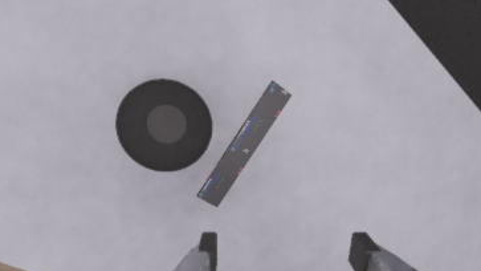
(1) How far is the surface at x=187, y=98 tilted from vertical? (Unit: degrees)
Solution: 46°.
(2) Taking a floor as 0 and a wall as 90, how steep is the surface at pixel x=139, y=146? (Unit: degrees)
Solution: 43°.
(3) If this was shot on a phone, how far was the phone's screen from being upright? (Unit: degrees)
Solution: 73°.
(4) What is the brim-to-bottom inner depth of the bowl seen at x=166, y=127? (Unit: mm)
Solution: 28 mm.
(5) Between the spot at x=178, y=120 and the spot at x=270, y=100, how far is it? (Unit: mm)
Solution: 126 mm.
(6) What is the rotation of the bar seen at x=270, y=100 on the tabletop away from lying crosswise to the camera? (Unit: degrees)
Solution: 56°.
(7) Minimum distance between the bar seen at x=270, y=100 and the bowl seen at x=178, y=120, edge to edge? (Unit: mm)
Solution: 38 mm.
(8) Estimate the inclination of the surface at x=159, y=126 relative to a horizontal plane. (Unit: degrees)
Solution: 0°.
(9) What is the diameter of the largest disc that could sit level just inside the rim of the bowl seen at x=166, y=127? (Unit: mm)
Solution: 106 mm.
